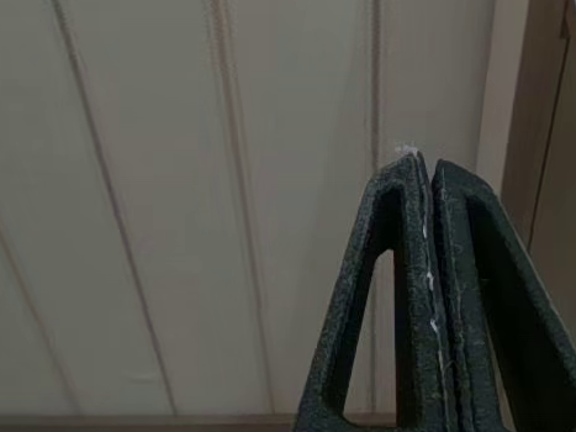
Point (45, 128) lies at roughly 69.7 cm from the camera.
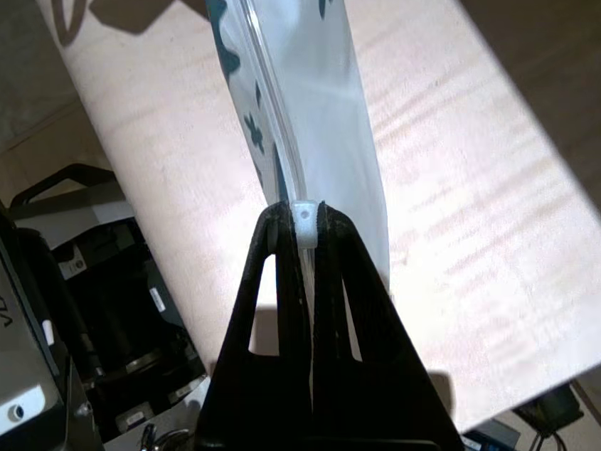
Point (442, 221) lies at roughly 22.7 cm from the camera.
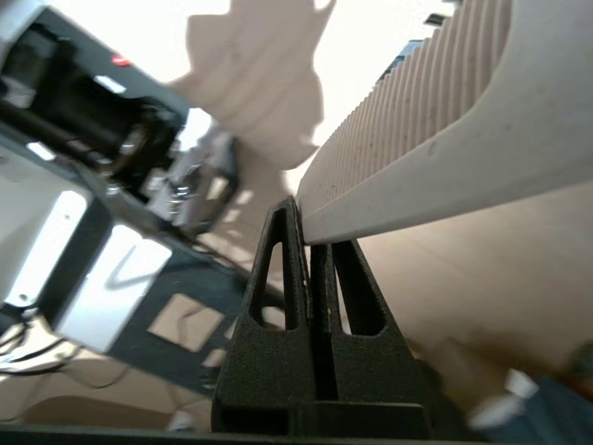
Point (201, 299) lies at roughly 36.6 cm from the camera.
